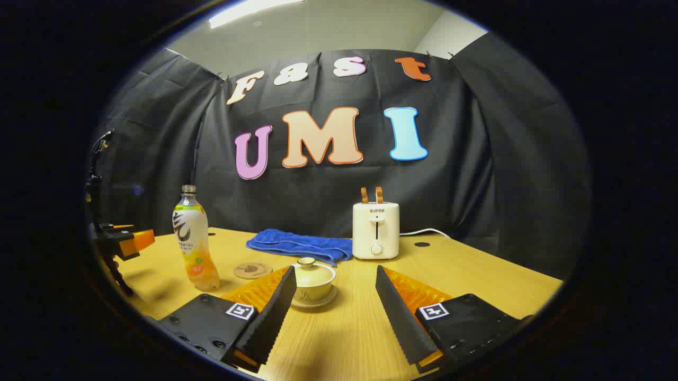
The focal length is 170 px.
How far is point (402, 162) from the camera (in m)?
0.742
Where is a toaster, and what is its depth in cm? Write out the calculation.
Location: (375, 230)
Edges: (352, 223), (399, 223)
Size in the image = 399 − 352 = 47 px
Real size ≈ 13.3 cm
Distance = focal length × real size / size in the image = 170 × 13.3 / 47 = 48.1 cm
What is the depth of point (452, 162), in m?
0.627
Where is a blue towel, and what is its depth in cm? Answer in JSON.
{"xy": [299, 245], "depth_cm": 51.6}
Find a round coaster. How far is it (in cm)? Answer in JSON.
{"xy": [252, 270], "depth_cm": 33.9}
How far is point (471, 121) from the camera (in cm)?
59.8
